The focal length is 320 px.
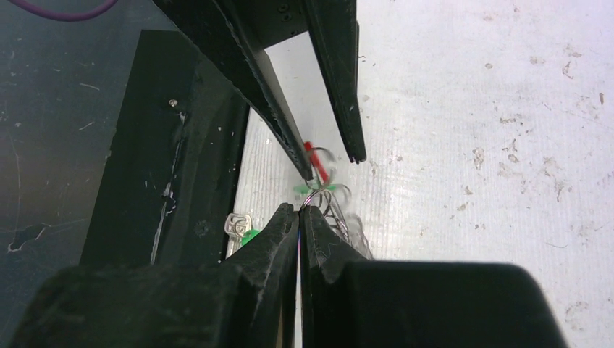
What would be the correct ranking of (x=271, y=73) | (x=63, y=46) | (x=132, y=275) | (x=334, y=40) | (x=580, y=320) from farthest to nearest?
(x=63, y=46), (x=580, y=320), (x=271, y=73), (x=334, y=40), (x=132, y=275)

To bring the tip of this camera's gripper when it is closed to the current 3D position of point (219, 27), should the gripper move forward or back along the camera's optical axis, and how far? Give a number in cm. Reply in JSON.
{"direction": "back", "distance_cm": 3.6}

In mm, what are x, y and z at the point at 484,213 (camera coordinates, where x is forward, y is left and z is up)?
(283, -163, -36)

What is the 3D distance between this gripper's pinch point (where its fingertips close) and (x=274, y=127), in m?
0.041

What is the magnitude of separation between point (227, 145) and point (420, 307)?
0.979ft

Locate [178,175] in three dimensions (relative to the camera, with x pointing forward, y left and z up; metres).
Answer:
(0.307, 0.123, -0.002)

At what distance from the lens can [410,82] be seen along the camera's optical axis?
1.049ft

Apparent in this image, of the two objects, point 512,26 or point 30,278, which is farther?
point 512,26

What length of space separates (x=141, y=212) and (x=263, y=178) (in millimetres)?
121

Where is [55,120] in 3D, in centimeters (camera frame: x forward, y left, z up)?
(32.9, 26.4, 5.6)

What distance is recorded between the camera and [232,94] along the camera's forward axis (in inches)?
12.83

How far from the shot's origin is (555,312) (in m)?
0.260

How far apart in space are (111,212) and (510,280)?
34.0cm

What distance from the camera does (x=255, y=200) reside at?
0.298 meters

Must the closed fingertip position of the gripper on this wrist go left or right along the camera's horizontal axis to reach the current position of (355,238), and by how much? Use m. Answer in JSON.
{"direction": "right", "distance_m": 0.049}

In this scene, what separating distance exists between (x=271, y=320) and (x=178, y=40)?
35.7cm

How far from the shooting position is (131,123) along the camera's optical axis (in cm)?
32.3

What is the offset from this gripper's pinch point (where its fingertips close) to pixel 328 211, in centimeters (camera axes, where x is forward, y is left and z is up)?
(14.2, -2.5, -1.7)

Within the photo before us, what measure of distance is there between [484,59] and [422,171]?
0.141m

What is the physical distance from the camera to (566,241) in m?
0.274

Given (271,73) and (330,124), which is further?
(330,124)

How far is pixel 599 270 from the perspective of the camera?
0.875 feet

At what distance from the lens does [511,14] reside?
33.3 centimetres

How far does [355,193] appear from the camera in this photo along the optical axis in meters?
0.294

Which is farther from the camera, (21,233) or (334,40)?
(21,233)

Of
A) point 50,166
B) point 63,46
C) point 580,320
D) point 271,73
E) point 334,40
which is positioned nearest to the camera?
point 334,40

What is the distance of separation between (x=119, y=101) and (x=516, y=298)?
0.380 metres
